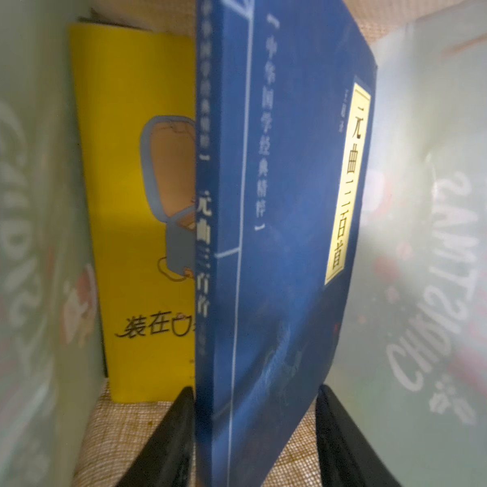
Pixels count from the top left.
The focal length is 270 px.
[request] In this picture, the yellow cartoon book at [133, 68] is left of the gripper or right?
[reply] Left
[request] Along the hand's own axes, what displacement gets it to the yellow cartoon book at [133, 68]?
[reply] Left: 60 mm / up: 99 mm / forward: 93 mm
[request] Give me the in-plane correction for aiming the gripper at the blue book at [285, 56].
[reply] Right: 8 mm / up: 96 mm
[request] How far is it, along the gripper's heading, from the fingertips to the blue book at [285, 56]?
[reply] 21 mm
